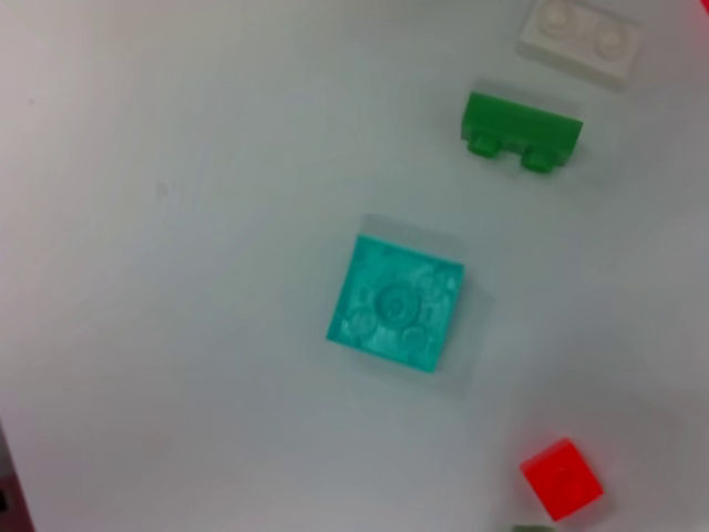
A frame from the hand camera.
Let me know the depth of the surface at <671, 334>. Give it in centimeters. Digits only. 18.8
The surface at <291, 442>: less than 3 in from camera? No
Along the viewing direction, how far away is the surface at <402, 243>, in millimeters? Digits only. 199
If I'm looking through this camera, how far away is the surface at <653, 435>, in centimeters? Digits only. 18.5
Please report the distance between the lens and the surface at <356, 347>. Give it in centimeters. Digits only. 18.9
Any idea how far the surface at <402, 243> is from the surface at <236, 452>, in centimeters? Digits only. 7.9
